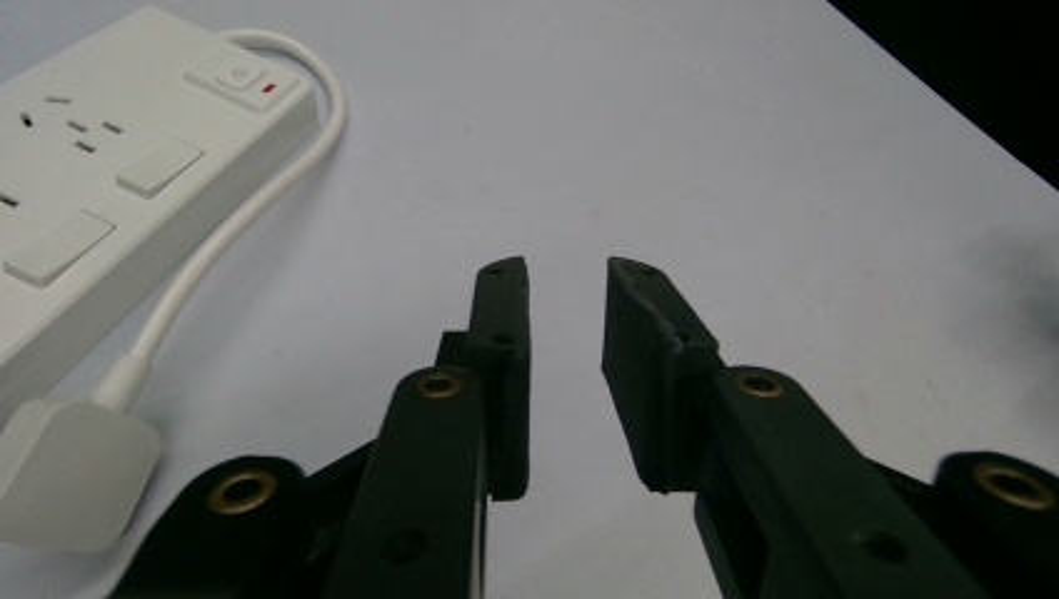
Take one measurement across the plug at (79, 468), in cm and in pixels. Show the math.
True size ≈ 3.9 cm
Endpoints: (74, 552), (83, 403)
Size in pixels = sqrt((83 - 74)^2 + (552 - 403)^2) = 149 px
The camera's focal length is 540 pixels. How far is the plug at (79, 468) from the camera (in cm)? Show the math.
Distance = focal length * true size / size in pixels = 540 * 3.9 / 149 = 14.1 cm
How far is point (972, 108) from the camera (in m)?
0.491
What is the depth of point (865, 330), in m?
0.283
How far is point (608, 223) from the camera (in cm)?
27.5
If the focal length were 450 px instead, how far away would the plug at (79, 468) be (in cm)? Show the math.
Distance = focal length * true size / size in pixels = 450 * 3.9 / 149 = 11.8 cm
